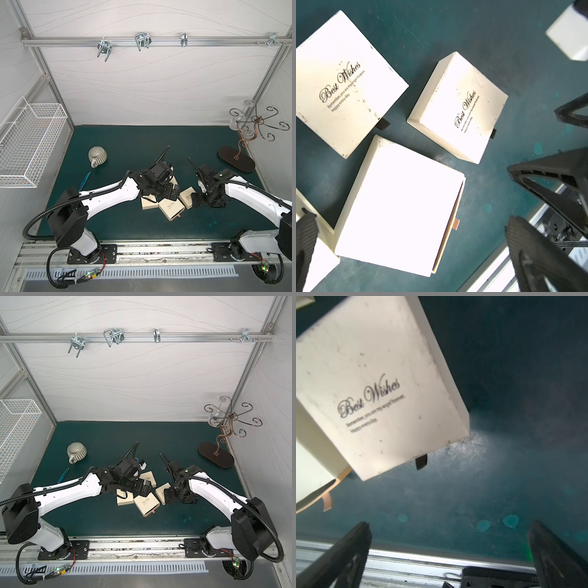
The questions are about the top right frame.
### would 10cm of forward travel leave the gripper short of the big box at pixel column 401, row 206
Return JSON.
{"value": false}

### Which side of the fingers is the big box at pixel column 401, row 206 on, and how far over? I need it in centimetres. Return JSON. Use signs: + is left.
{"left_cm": 1.0}

